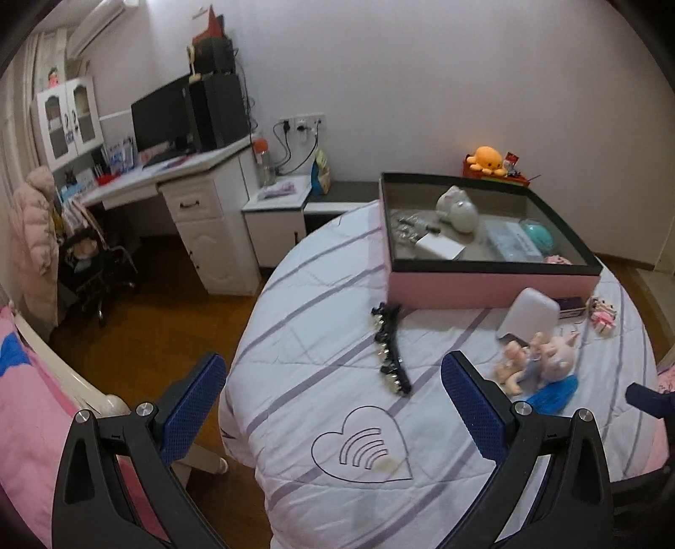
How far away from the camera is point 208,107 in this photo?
2.856ft

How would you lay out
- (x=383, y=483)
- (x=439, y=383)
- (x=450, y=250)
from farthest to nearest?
(x=450, y=250) > (x=439, y=383) > (x=383, y=483)

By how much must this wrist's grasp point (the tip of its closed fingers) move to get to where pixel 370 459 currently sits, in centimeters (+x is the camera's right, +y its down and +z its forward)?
(2.7, 8.9, 1.4)

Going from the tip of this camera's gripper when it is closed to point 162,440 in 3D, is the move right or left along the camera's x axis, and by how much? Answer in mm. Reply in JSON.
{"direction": "left", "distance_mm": 50}

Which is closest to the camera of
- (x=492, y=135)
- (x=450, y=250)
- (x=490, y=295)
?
(x=490, y=295)

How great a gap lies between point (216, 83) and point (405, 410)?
130.1cm

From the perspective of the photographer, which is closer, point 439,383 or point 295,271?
point 439,383

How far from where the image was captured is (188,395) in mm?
73

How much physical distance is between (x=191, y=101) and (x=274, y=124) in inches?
19.26

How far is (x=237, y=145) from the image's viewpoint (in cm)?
104.0

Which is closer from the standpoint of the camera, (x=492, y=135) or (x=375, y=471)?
(x=375, y=471)

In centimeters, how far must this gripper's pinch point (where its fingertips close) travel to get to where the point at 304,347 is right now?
9.9

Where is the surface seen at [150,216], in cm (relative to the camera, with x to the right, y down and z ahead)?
(-153.7, -52.4, 177.8)

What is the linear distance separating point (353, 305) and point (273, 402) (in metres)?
0.12

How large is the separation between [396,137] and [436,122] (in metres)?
0.23

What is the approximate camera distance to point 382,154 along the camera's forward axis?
4.072 feet

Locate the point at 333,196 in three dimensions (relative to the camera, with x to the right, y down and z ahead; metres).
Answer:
(0.009, -0.395, 1.219)

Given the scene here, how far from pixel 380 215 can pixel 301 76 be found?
1.12m

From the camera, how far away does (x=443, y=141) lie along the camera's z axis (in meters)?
1.12

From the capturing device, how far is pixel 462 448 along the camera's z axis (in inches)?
5.47

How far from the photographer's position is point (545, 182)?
3.596 ft

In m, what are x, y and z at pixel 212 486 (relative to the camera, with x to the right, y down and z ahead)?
(-0.418, 0.732, 0.622)

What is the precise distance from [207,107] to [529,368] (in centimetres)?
130.1

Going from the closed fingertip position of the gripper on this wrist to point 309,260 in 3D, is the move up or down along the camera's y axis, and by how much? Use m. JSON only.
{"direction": "up", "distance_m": 0.057}

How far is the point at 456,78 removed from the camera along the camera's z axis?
88.5cm

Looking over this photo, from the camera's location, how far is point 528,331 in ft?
0.59

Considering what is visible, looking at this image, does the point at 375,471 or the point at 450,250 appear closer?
the point at 375,471
